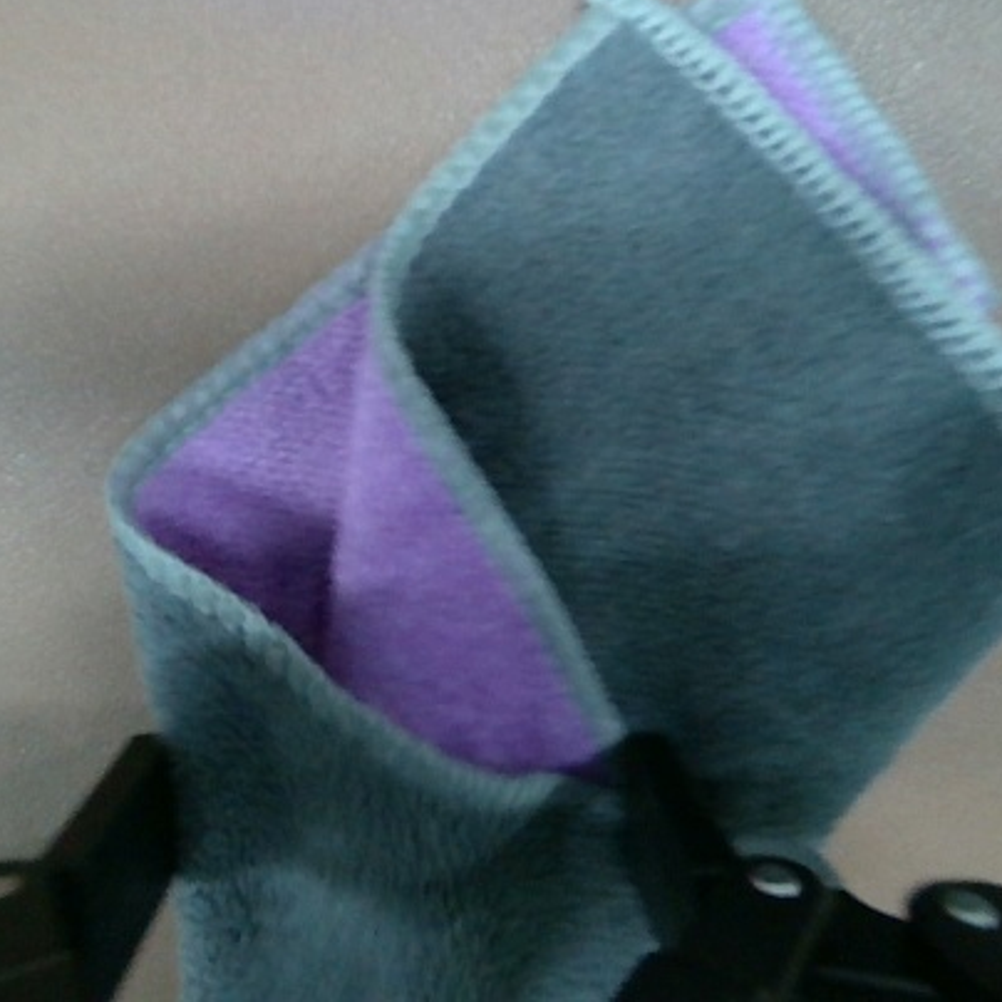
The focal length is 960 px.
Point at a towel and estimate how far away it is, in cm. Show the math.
Location: (663, 437)
Edges: (181, 935), (929, 191)
Apparent size = √((929 − 181)² + (935 − 191)²) = 1055 px
Real size ≈ 14.7 cm
Distance from the camera = focal length × real size ÷ apparent size = 960 × 14.7 ÷ 1055 = 13.4 cm
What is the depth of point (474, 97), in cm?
13.4
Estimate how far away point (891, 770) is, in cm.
14.7
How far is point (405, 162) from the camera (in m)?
0.136
